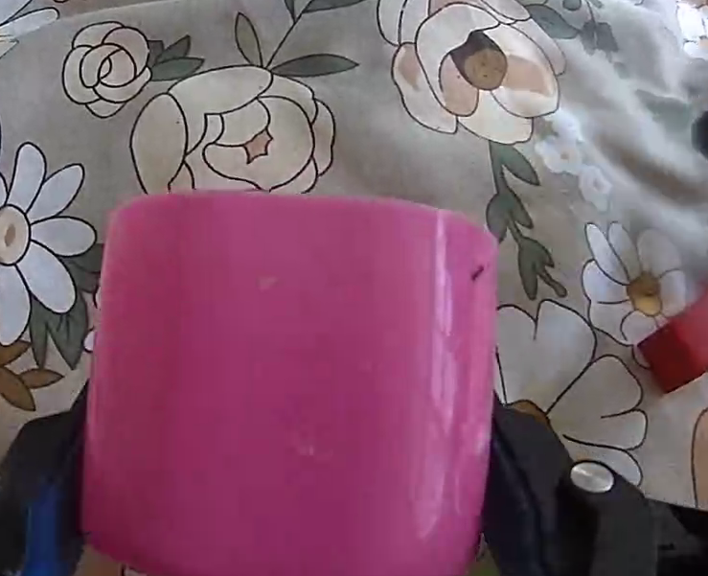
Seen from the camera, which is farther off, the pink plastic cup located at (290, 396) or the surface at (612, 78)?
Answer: the surface at (612, 78)
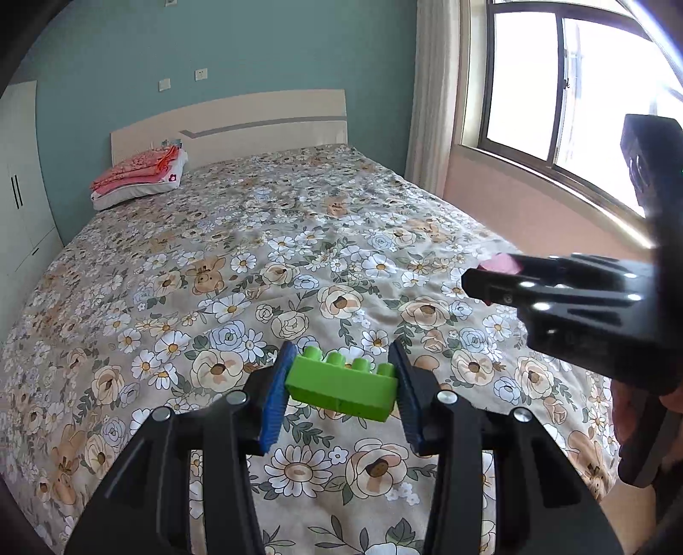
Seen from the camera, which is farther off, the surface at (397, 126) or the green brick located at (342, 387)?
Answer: the surface at (397, 126)
